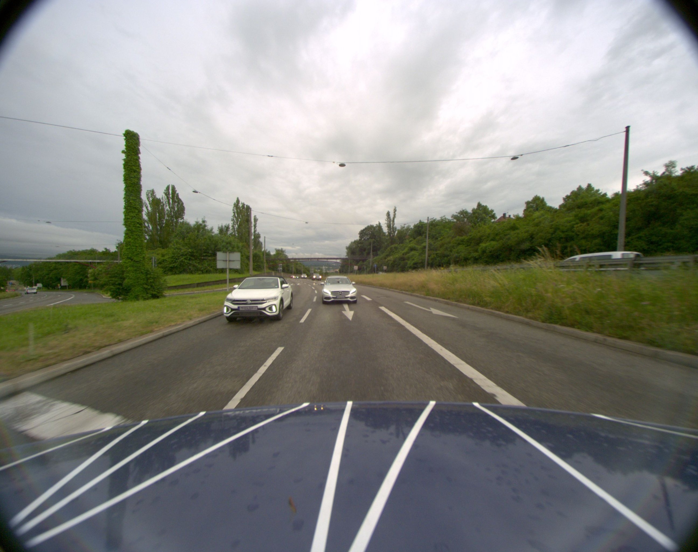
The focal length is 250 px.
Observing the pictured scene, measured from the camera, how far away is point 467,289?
1172cm

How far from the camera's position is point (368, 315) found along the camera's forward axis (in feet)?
32.8

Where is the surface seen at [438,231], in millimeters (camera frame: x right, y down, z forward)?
(22789, -12377, 63698)

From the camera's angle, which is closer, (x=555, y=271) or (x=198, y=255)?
(x=555, y=271)

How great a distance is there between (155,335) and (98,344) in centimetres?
107

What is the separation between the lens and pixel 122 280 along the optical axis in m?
16.9

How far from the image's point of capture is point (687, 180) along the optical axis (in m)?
20.5

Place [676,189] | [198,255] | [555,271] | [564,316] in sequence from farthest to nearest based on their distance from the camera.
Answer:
1. [198,255]
2. [676,189]
3. [555,271]
4. [564,316]

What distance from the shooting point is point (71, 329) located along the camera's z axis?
309 inches

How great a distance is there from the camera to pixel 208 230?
4479cm

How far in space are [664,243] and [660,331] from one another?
853 inches

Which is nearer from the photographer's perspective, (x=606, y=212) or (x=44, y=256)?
(x=606, y=212)

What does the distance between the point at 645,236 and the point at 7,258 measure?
103400 mm

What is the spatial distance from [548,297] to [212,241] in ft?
147

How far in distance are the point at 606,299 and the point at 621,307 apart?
56cm

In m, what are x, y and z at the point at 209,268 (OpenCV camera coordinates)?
(-22.41, -1.66, 39.09)

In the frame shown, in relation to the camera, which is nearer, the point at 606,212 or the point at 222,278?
the point at 606,212

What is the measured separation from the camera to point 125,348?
5406 millimetres

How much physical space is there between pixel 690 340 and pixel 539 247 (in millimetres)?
28658

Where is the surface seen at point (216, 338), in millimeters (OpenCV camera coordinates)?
(-3560, 1601, 6529)

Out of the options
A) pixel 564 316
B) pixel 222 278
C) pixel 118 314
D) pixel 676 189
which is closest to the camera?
pixel 564 316

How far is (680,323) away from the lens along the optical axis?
14.7ft

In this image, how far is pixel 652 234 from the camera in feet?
61.1
